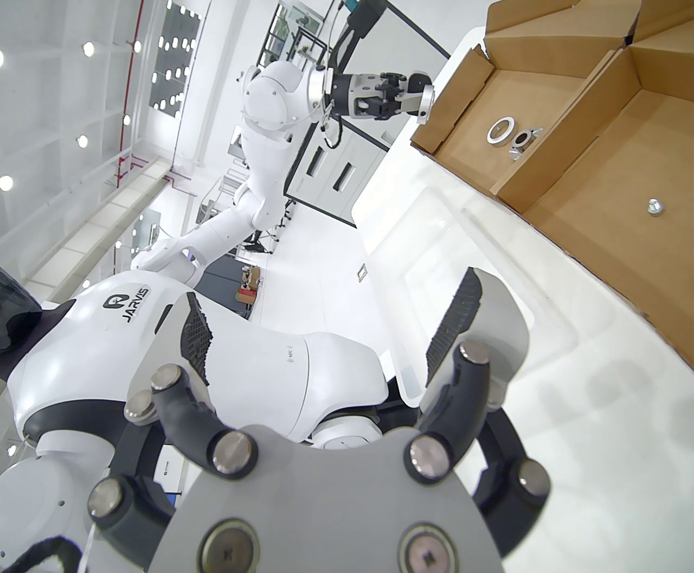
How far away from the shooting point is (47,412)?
30.5cm

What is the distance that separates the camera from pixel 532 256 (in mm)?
340

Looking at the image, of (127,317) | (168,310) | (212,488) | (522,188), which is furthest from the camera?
(168,310)

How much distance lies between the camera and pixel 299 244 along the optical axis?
428.8 centimetres

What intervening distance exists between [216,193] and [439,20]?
16.925ft

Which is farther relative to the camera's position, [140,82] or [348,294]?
[140,82]

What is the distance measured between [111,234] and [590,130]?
6.293m

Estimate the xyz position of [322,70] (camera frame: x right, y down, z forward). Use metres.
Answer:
(-0.013, -0.308, 0.374)

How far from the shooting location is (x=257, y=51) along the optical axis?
4.787 metres

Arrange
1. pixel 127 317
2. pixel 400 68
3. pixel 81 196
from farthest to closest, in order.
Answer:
pixel 81 196 > pixel 400 68 > pixel 127 317

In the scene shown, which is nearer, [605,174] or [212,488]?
[212,488]

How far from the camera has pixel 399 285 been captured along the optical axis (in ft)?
1.875

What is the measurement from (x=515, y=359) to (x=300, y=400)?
0.469m

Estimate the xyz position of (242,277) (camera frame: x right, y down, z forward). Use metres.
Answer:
(-1.801, -0.012, 5.216)

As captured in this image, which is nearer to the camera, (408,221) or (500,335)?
(500,335)

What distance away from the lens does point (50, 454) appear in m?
0.282

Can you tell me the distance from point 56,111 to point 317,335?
558.5cm

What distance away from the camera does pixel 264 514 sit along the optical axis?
4.7 centimetres

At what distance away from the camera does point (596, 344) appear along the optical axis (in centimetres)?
25.1

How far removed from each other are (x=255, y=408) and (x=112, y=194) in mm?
6565

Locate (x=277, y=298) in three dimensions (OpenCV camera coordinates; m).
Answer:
(-0.900, 0.343, 4.258)

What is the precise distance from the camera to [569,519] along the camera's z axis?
0.726 feet

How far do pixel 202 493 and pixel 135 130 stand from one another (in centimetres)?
716.9
